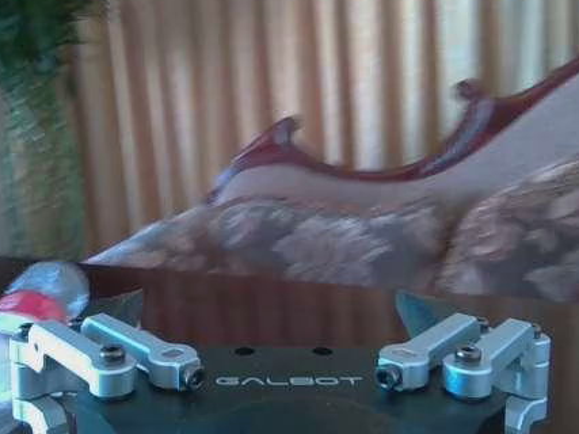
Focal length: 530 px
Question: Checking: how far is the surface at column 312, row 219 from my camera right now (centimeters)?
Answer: The range from the camera to the surface at column 312, row 219 is 155.6 centimeters.

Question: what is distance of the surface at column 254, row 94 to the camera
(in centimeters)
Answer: In camera coordinates, the surface at column 254, row 94 has a depth of 235.4 centimeters.

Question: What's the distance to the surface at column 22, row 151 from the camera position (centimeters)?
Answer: The camera sees the surface at column 22, row 151 at a depth of 198.8 centimeters.

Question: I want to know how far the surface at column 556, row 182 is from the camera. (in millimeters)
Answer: From where the picture was taken, the surface at column 556, row 182 is about 1317 millimeters away.

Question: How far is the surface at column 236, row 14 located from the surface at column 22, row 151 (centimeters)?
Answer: The real-world distance between the surface at column 236, row 14 and the surface at column 22, row 151 is approximately 107.5 centimeters.

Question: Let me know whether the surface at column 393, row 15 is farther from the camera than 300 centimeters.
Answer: no

